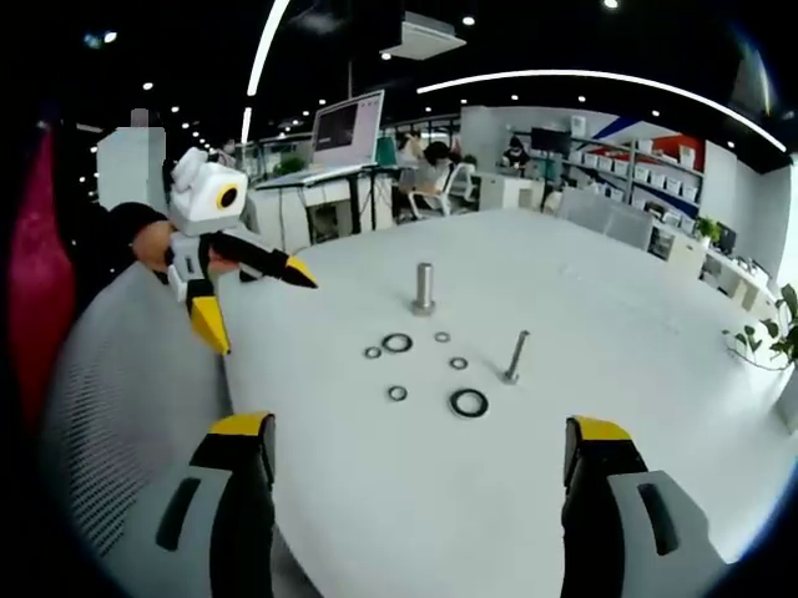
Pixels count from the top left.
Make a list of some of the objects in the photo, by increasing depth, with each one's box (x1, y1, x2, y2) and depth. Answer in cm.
1. black rubber ring: [388, 386, 408, 401]; 23.1 cm
2. silver metal bolt: [502, 330, 530, 384]; 23.9 cm
3. silver metal bolt: [413, 263, 435, 316]; 33.7 cm
4. white office chair: [408, 163, 474, 219]; 239.1 cm
5. black monitor: [531, 128, 571, 156]; 277.6 cm

